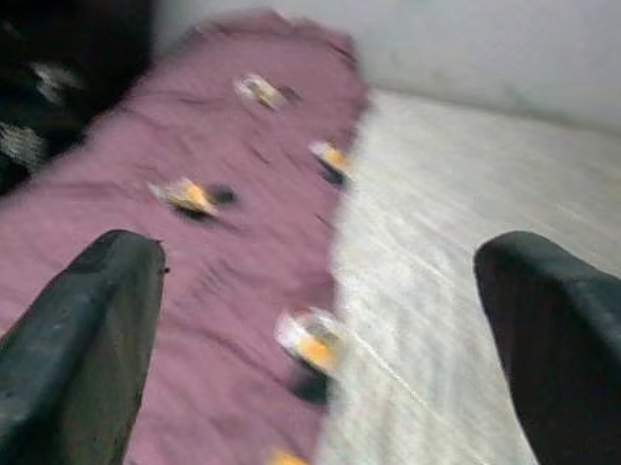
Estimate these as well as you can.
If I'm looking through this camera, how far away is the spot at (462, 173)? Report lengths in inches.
41.8 in
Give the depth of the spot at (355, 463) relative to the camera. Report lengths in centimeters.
51.4 cm
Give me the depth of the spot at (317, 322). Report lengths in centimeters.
63.5 cm
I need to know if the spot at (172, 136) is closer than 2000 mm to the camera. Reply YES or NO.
YES
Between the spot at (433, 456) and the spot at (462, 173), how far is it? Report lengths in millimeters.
650 mm
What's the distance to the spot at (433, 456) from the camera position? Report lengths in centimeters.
53.2 cm
